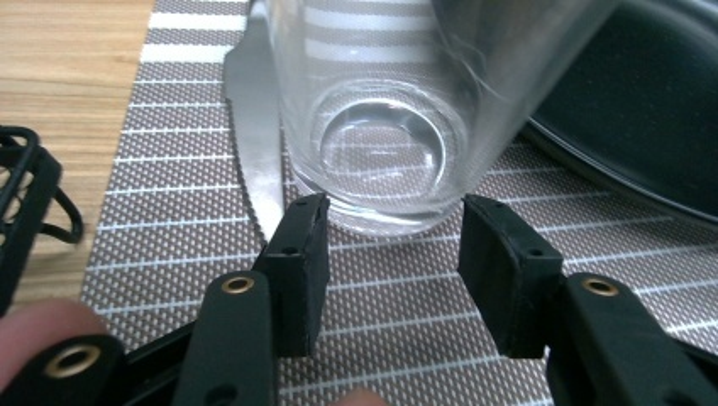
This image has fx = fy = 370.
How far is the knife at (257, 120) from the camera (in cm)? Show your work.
Real size ~ 1.7 cm
Edges: (233, 124), (278, 118)
Size in the image = sqrt((278 - 233)**2 + (124 - 118)**2) = 45 px
Distance from the camera = focal length * real size / size in the image = 370 * 1.7 / 45 = 14.0 cm
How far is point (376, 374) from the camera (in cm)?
9.8
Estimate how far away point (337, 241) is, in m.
0.114
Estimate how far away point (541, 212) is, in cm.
13.3
